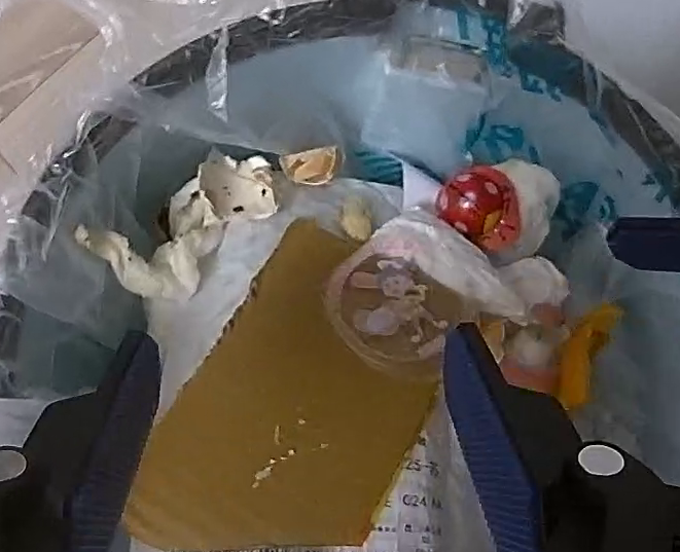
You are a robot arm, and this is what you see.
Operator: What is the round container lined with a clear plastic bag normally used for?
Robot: Holding trash
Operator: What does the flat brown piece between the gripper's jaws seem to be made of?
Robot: Cardboard
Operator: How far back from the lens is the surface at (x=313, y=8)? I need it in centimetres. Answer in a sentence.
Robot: From the lens, the surface at (x=313, y=8) is about 18.7 centimetres away.
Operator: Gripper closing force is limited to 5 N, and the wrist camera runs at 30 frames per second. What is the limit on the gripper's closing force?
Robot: 5 N
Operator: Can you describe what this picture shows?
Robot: A gripper with two dark blue jaws reaches into a plastic-lined bin holding a brown flat piece, crumpled white tissues, pale scraps, a round clear piece with a cartoon figure and a shiny red spotted ball-like item.
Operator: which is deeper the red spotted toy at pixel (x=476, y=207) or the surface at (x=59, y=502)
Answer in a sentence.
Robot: Of the two, the red spotted toy at pixel (x=476, y=207) and the surface at (x=59, y=502), the farther is the red spotted toy at pixel (x=476, y=207).
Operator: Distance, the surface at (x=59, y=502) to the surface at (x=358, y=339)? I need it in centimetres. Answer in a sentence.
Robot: The surface at (x=59, y=502) and the surface at (x=358, y=339) are 12.7 centimetres apart.
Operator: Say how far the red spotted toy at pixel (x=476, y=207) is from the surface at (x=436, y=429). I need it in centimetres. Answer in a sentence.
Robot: Going straight from the red spotted toy at pixel (x=476, y=207) to the surface at (x=436, y=429) covers 7.8 centimetres.
